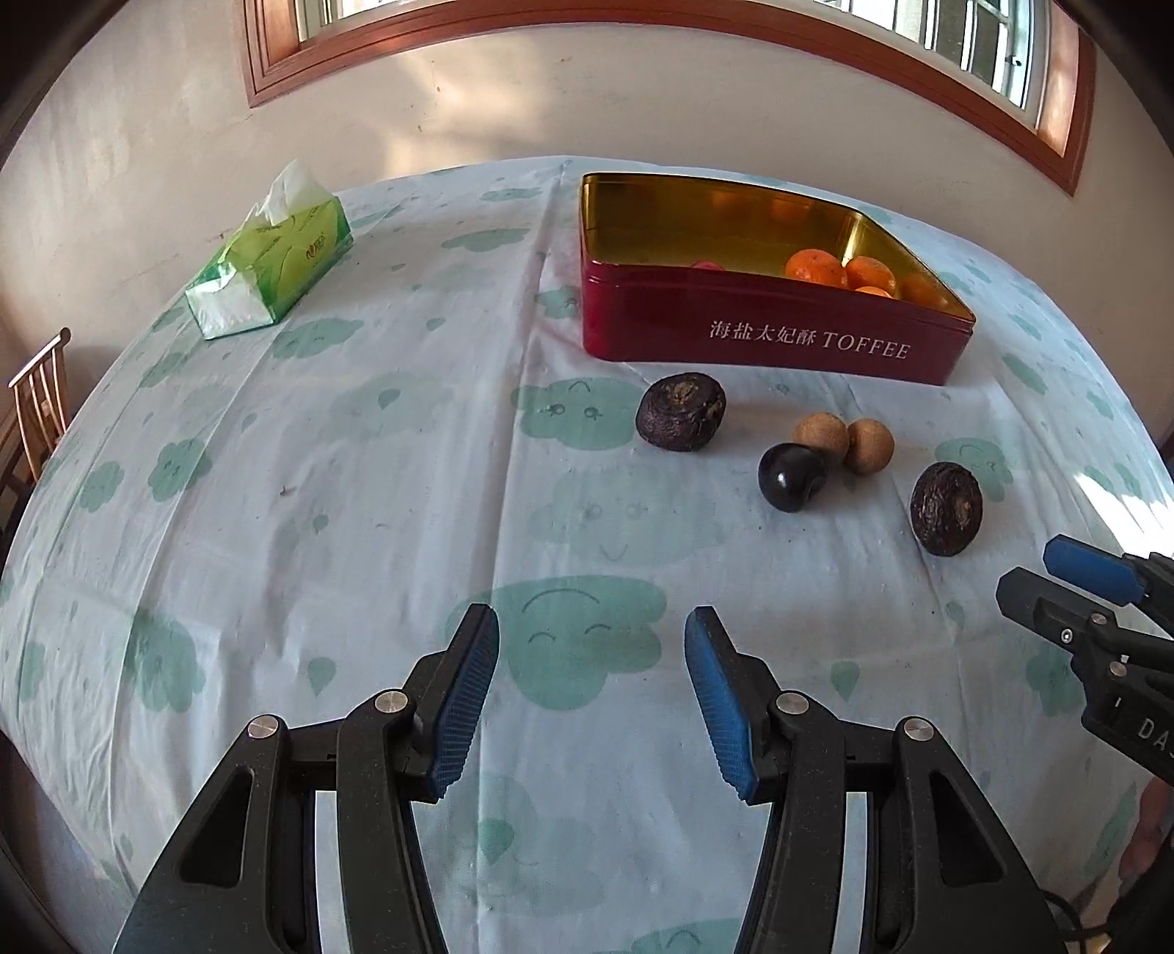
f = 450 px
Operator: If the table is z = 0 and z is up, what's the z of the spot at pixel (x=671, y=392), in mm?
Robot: ~19 millimeters.
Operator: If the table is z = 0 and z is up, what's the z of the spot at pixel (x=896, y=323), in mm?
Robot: ~37 millimeters.
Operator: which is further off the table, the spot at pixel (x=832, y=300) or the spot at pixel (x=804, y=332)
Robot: The spot at pixel (x=832, y=300).
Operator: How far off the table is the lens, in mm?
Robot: ~136 millimeters.
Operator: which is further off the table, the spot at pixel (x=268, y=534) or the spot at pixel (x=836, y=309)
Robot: The spot at pixel (x=836, y=309).
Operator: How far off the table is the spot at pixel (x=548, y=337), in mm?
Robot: ~0 millimeters.
